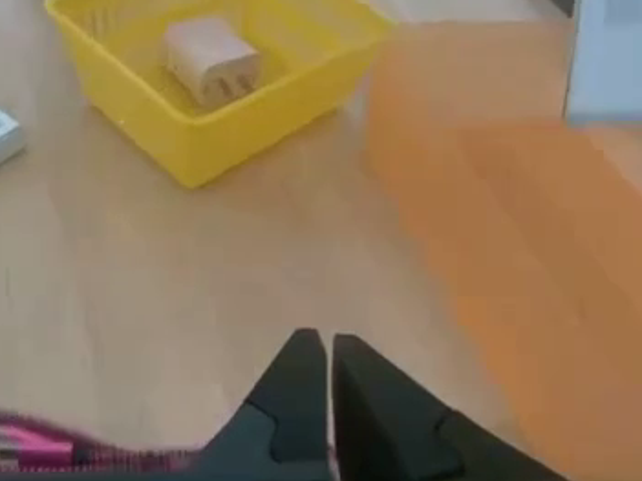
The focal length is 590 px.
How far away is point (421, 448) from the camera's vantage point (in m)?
0.066

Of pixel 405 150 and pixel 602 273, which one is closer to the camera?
pixel 405 150

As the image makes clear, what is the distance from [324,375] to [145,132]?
0.232 m

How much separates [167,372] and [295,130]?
16.2 cm

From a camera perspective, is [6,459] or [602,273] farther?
[602,273]

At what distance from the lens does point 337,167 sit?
0.338 meters

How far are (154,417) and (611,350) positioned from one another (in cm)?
22.3

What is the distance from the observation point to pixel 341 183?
1.083 ft

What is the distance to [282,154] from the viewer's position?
0.334 m

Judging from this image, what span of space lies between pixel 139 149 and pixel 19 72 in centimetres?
8.9

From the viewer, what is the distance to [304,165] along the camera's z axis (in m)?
0.333

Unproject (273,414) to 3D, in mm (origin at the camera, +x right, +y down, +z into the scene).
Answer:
(-6, 21, 71)

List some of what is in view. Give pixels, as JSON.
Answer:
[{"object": "red cord", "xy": [19, 443]}]

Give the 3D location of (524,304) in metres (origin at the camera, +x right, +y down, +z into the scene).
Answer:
(0.082, 0.026, 0.246)

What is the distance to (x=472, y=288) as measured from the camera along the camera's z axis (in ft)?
0.908

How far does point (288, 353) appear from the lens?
0.304 feet

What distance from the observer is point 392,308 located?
28.5 cm

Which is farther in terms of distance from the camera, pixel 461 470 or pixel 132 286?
pixel 132 286
